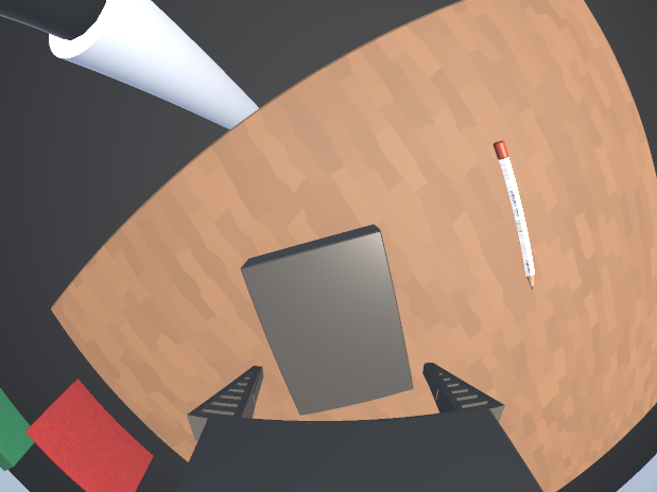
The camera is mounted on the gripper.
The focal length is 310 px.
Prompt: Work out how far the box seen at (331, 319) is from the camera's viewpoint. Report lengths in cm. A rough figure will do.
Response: 20 cm

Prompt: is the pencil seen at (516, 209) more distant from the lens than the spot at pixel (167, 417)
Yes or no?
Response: No

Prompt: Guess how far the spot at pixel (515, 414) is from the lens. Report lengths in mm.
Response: 260 mm

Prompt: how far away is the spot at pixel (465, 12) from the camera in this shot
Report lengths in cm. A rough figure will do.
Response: 18 cm

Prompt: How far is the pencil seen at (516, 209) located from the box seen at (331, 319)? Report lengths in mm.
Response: 159 mm

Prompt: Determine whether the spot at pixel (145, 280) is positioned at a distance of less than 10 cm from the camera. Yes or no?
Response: No

